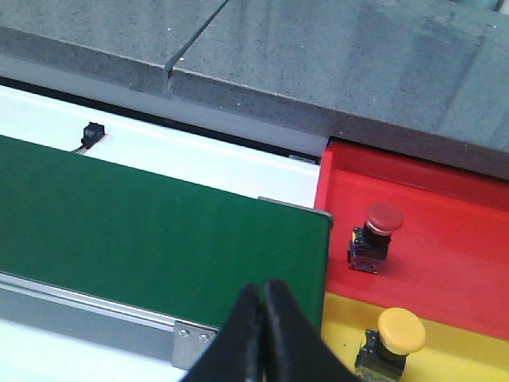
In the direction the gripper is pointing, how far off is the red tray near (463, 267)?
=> 0.343 meters.
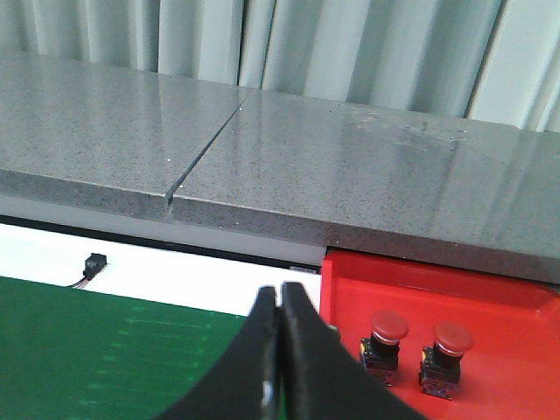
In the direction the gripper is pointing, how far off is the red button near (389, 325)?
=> 0.261 meters.
